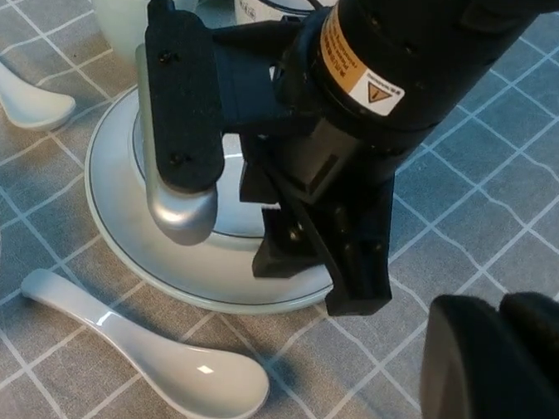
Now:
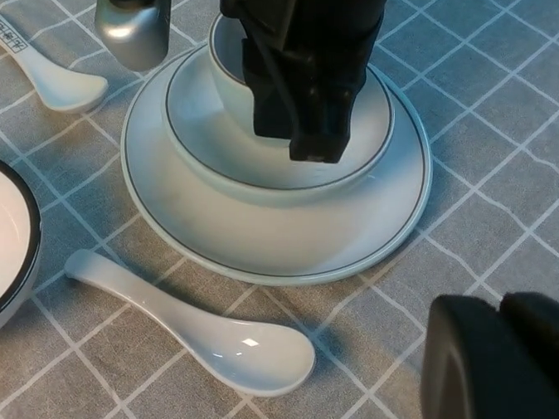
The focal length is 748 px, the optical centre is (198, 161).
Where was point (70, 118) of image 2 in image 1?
[35, 135]
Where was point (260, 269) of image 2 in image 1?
[218, 296]
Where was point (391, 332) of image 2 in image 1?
[345, 364]
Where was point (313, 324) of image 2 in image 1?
[269, 354]
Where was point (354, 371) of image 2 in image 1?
[307, 402]
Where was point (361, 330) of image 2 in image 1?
[315, 361]
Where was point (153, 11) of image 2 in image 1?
moved
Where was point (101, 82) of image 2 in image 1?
[69, 101]
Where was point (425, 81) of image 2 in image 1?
hidden
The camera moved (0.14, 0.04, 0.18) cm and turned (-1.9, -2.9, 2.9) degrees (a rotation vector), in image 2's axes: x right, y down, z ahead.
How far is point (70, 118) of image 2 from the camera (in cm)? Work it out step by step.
In image 1: (35, 135)
Lens distortion: small
Without the rotation = (35, 135) rotated by (1.9, 2.9, -2.9) degrees = (72, 118)
Shift in x = 72 - 70 = 2 px, too small to triangulate
Depth ≈ 47.3 cm
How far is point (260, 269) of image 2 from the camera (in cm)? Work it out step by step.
In image 1: (218, 296)
Lens distortion: small
Without the rotation = (218, 296) rotated by (1.9, 2.9, -2.9) degrees = (262, 269)
Shift in x = 262 - 260 = 2 px, too small to triangulate
Depth ≈ 40.4 cm
